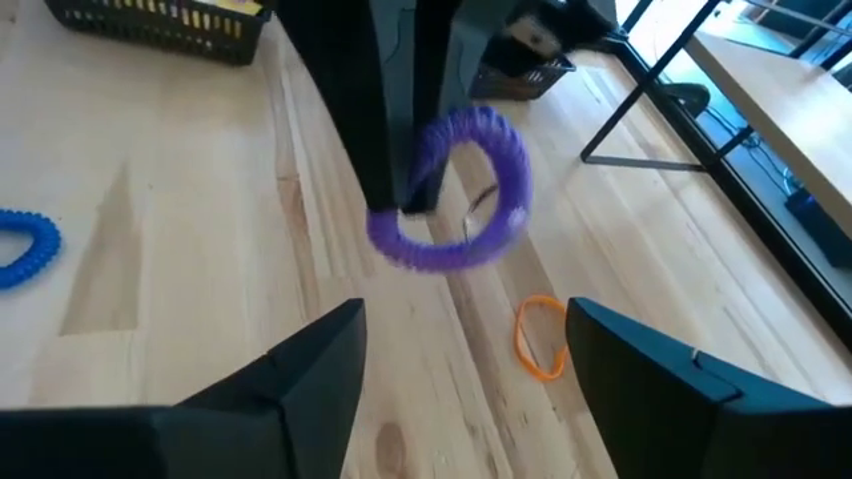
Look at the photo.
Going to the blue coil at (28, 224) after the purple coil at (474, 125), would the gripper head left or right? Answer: left
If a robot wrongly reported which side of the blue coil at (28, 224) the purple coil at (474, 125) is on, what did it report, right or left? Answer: left
